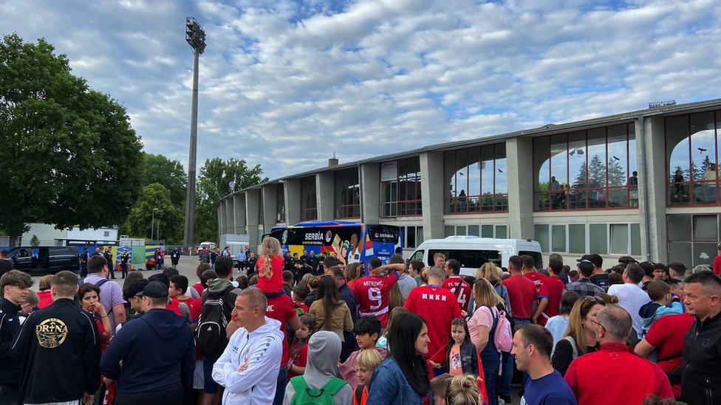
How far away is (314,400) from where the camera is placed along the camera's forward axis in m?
3.23

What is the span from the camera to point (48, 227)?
50.5m

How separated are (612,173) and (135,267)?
3130 cm

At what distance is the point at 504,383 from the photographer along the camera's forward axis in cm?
697

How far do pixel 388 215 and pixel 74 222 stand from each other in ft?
70.5

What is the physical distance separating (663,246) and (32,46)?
36.5 m

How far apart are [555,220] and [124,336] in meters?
22.8

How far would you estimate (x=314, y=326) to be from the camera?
17.0 ft

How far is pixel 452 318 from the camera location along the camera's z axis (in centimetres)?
539

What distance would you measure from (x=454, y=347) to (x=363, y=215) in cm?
2756

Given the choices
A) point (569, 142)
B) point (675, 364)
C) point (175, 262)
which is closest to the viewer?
point (675, 364)

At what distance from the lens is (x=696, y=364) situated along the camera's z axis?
339 cm

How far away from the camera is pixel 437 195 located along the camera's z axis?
28.2 m

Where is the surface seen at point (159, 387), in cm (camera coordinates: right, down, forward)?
(-168, 155, 381)

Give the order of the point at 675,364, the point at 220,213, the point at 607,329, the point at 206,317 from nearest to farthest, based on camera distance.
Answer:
the point at 607,329 < the point at 675,364 < the point at 206,317 < the point at 220,213

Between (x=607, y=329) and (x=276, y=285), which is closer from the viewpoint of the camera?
(x=607, y=329)

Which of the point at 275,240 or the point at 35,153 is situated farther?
the point at 35,153

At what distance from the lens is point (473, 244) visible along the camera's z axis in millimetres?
17156

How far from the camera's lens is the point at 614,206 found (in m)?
21.2

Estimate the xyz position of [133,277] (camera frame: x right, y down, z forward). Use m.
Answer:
(-2.92, 0.96, 5.87)

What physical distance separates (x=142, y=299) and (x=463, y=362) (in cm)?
324

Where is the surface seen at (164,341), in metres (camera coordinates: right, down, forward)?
(-1.66, 1.18, 3.87)

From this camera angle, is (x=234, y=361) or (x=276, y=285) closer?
(x=234, y=361)
